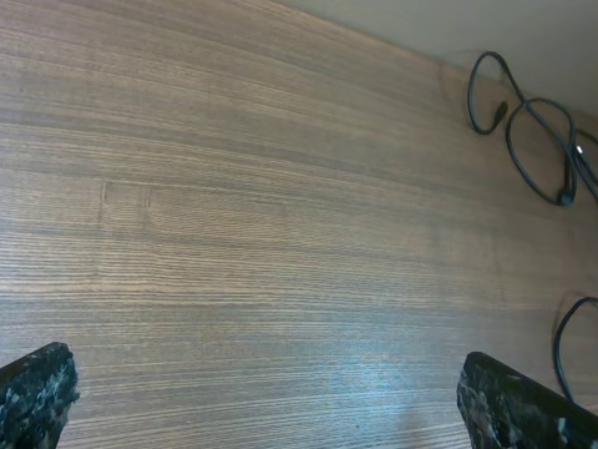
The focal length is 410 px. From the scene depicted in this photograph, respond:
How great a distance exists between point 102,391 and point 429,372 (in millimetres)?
315

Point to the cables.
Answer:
(532, 119)

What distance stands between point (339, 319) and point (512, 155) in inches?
17.15

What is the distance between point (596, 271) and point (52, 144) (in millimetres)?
752

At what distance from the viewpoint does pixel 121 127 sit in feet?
1.16

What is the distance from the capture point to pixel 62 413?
0.09m

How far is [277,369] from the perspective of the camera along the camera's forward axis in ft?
1.15

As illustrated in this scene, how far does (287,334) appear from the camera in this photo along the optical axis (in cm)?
36.5

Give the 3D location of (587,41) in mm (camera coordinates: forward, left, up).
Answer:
(640, -438, 278)

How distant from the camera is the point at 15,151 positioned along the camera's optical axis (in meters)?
0.30

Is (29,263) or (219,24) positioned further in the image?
(219,24)

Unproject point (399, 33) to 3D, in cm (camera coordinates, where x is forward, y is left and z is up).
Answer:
(58.8, -14.3, 27.5)

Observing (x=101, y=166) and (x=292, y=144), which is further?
(x=292, y=144)

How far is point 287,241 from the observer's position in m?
0.40

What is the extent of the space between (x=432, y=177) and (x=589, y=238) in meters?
0.33

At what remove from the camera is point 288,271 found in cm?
38.8

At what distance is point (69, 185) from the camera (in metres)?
0.32

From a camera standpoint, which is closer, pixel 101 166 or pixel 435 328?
pixel 101 166
